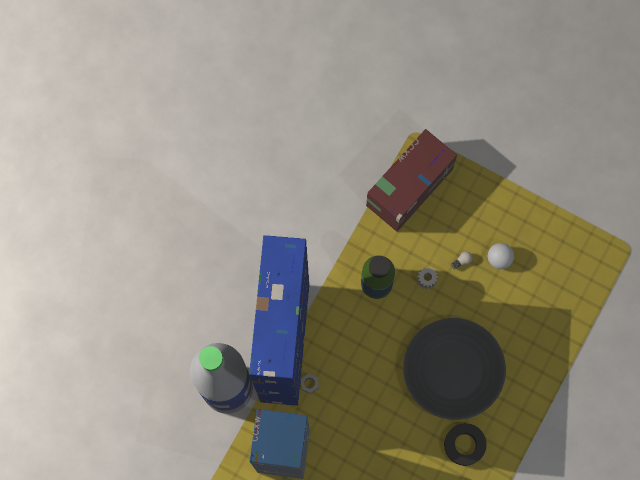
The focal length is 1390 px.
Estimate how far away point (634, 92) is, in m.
2.186
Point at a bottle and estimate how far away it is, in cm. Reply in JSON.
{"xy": [377, 277], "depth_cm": 200.3}
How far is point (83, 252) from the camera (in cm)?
213.2
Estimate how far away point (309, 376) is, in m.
2.070
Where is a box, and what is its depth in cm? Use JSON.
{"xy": [411, 180], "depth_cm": 207.2}
